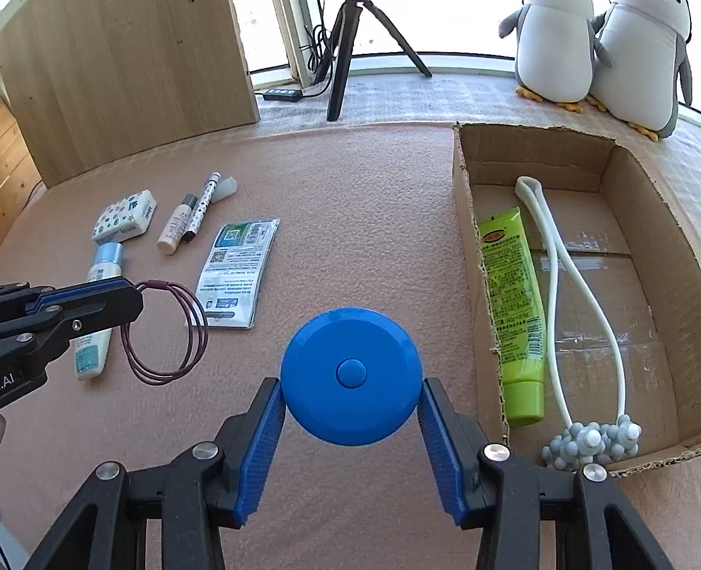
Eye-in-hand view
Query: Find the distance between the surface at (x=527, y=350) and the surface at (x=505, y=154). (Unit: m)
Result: 0.182 m
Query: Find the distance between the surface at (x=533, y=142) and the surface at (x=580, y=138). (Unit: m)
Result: 0.047 m
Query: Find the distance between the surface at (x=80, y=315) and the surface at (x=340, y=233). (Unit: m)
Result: 0.209 m
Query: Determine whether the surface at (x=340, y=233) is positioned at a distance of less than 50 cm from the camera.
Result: Yep
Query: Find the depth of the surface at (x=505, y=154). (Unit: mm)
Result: 263 mm
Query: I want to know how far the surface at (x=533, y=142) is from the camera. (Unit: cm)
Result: 24.8 cm
